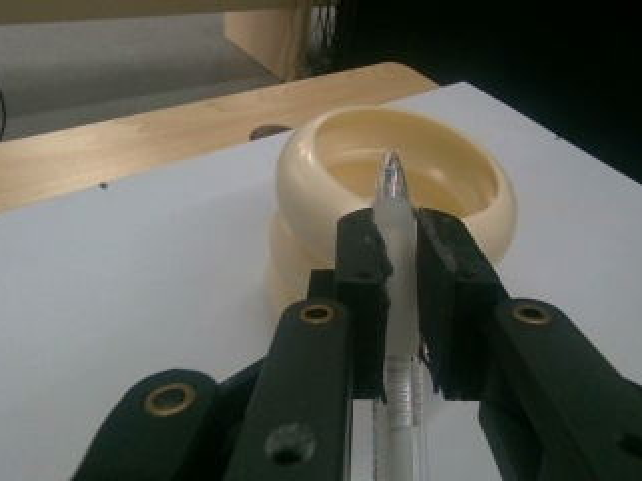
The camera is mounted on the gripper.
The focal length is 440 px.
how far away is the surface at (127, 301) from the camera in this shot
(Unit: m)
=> Approximately 0.229 m.
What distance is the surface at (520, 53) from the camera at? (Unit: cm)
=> Approximately 92.6 cm.
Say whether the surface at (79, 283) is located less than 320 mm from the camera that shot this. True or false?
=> True.
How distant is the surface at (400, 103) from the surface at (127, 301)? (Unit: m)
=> Approximately 0.329 m.
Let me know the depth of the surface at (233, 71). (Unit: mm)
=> Approximately 1880 mm.
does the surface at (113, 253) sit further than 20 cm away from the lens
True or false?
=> True.
